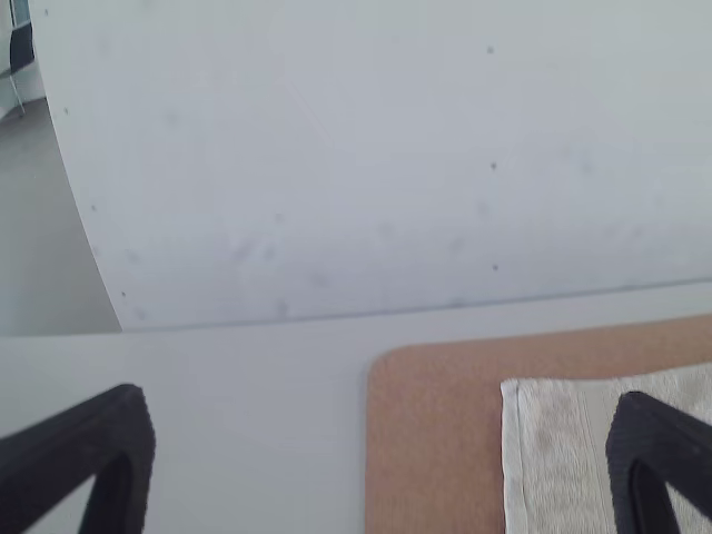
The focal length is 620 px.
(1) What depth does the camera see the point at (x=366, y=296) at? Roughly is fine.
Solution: 882 millimetres.
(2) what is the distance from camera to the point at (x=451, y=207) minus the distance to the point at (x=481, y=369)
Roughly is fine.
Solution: 320 millimetres.
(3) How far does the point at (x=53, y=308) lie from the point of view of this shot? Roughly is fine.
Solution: 1701 millimetres.
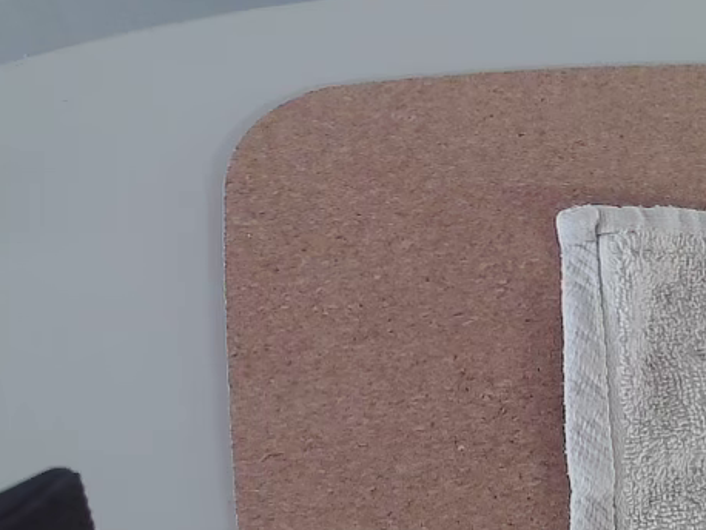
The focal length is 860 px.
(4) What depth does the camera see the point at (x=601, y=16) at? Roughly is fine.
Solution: 301 millimetres.
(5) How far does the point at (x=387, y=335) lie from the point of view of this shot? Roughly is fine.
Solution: 253 millimetres.
